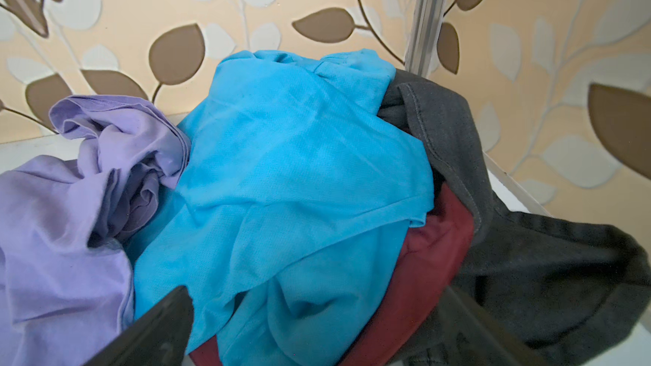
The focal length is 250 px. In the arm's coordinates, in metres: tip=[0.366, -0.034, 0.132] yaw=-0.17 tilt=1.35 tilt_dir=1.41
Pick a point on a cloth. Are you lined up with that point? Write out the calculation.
Cloth: pixel (296, 200)
Where the gripper would land if it went straight down: (317, 356)
Error right in the image: about -0.012 m
Error up in the image: about 0.074 m
Image right, in the arm's axes = (cos(yaw), sin(yaw)) = (cos(-0.17), sin(-0.17)) = (0.986, -0.169)
Image up, in the arm's axes = (-sin(yaw), cos(yaw)) = (0.169, 0.986)
Move = error right * image right + error up * image up = -0.012 * (0.986, -0.169) + 0.074 * (0.169, 0.986) = (0.001, 0.075) m
Goal = tip + move = (0.366, -0.034) + (0.001, 0.075) = (0.367, 0.041) m
Length of the move = sqrt(0.001^2 + 0.075^2) = 0.075 m
Lined up (within 0.02 m)? 0.075 >= 0.02, so no
